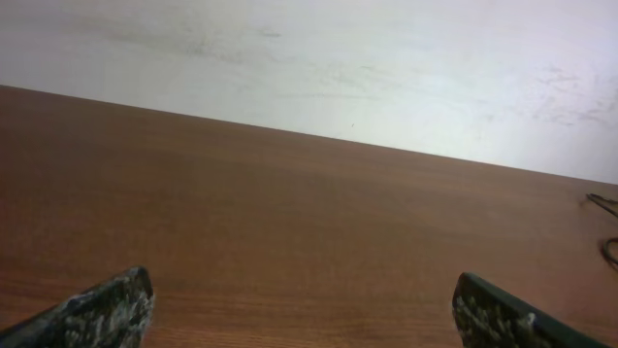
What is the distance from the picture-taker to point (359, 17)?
0.529 m

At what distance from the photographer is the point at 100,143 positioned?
18.20 inches

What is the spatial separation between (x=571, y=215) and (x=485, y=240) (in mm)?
241

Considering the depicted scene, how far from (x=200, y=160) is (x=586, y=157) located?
78.9 cm

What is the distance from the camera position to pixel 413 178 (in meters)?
0.550

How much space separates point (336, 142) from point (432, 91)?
20.4cm

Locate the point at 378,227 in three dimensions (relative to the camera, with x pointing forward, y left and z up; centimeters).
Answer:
(41.0, -9.1, -7.0)

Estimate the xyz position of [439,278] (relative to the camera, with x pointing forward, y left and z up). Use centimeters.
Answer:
(35.1, -14.5, -11.7)

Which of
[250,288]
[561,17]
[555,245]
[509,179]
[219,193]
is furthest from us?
[509,179]

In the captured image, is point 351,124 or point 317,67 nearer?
point 317,67

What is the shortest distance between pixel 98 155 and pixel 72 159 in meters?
0.031

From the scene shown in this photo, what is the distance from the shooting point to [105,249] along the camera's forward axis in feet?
0.993

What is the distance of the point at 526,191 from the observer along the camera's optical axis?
59.2 cm

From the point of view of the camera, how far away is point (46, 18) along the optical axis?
20.47 inches

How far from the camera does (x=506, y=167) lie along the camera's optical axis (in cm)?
67.5

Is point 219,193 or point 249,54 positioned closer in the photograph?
point 219,193

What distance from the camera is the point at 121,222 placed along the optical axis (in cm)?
33.7

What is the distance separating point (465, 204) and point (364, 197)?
17.5cm

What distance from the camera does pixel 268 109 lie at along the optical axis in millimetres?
606

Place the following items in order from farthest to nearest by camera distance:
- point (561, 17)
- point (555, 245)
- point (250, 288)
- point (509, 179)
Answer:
1. point (509, 179)
2. point (561, 17)
3. point (555, 245)
4. point (250, 288)

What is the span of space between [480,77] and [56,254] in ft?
2.213

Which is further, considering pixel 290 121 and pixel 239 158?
pixel 290 121

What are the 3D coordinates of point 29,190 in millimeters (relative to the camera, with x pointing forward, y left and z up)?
(353, 317, -18)
